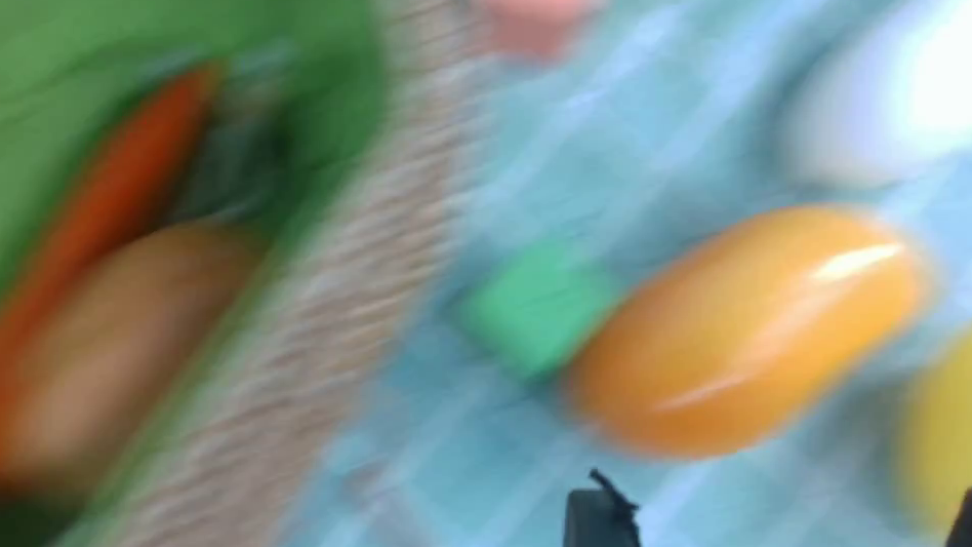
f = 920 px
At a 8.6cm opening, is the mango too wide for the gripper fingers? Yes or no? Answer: no
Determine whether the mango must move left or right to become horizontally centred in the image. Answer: left
